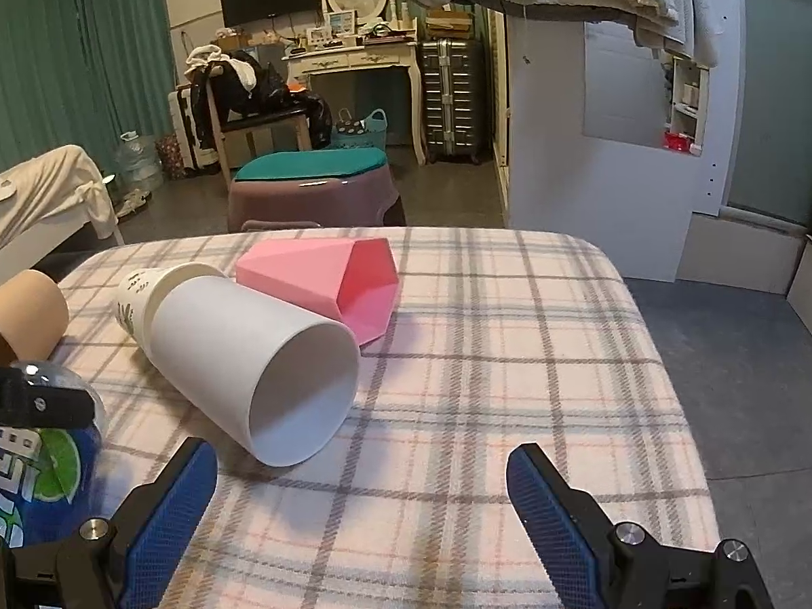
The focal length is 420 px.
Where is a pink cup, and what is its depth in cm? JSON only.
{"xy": [337, 283], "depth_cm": 22.0}
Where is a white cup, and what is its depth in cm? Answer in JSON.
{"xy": [256, 378], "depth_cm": 15.4}
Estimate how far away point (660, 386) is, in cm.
19.8
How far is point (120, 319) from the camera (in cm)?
25.5
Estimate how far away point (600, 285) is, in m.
0.279
